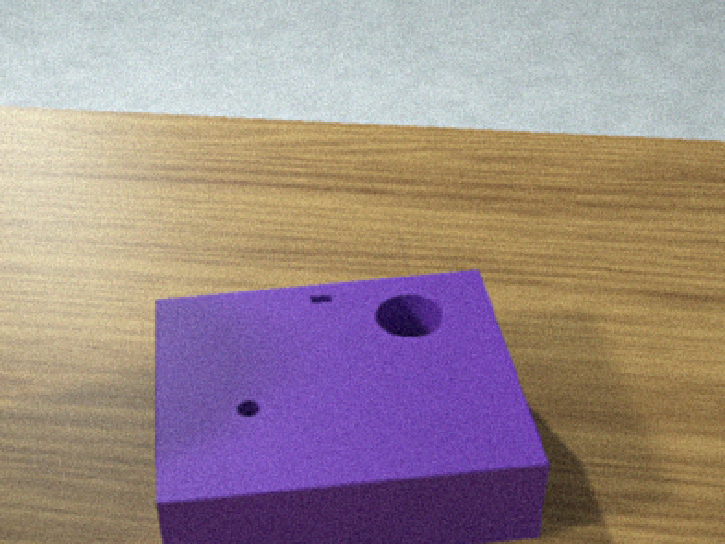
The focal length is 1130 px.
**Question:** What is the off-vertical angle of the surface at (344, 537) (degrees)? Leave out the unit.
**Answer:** 0

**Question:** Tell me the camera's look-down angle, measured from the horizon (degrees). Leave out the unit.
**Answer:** 38

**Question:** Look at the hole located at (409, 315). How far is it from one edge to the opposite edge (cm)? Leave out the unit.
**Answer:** 2

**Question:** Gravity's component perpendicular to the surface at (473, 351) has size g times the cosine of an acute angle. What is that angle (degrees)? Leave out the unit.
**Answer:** 0

